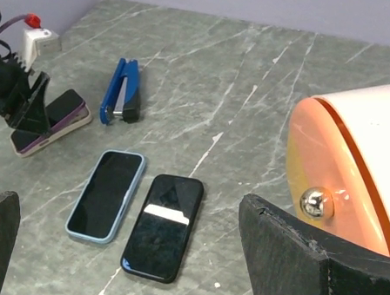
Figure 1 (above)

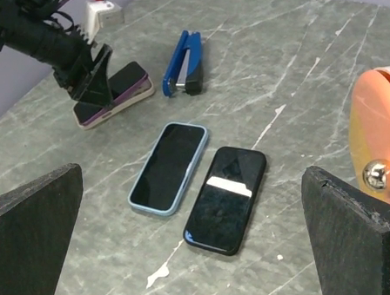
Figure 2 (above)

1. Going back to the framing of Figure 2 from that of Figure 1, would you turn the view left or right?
Left.
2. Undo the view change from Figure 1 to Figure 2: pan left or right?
Right.
